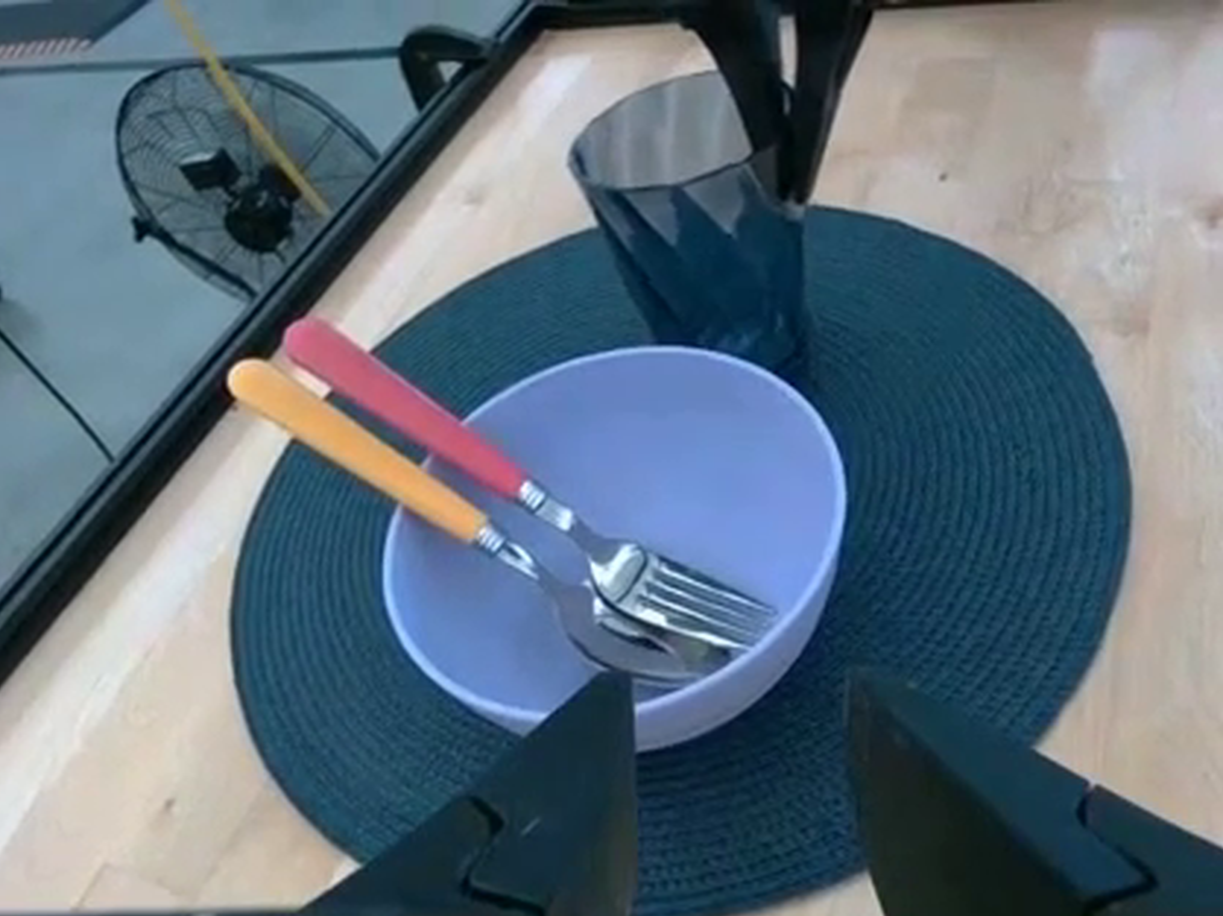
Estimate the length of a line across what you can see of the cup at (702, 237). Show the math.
Actual size ~ 6.7 cm
Edges: (620, 276), (782, 201)
Size in pixels = sqrt((782 - 620)**2 + (276 - 201)**2) = 179 px
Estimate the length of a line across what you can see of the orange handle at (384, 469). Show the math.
Actual size ~ 9.1 cm
Edges: (235, 370), (478, 532)
Size in pixels = sqrt((478 - 235)**2 + (532 - 370)**2) = 292 px
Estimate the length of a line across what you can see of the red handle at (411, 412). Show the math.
Actual size ~ 9.2 cm
Edges: (289, 328), (519, 487)
Size in pixels = sqrt((519 - 289)**2 + (487 - 328)**2) = 280 px
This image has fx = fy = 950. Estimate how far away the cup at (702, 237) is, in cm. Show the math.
Depth = focal length * actual size / size in pixels = 950 * 6.7 / 179 = 35.6 cm
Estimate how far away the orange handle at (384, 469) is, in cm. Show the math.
Depth = focal length * actual size / size in pixels = 950 * 9.1 / 292 = 29.6 cm
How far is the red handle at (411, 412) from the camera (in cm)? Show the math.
Depth = focal length * actual size / size in pixels = 950 * 9.2 / 280 = 31.2 cm
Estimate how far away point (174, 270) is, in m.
2.367
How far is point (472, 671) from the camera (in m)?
0.288
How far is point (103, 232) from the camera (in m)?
2.589
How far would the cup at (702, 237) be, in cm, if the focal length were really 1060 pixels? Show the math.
Depth = focal length * actual size / size in pixels = 1060 * 6.7 / 179 = 39.7 cm
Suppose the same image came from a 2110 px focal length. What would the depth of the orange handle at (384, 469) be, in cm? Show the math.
Depth = focal length * actual size / size in pixels = 2110 * 9.1 / 292 = 65.8 cm
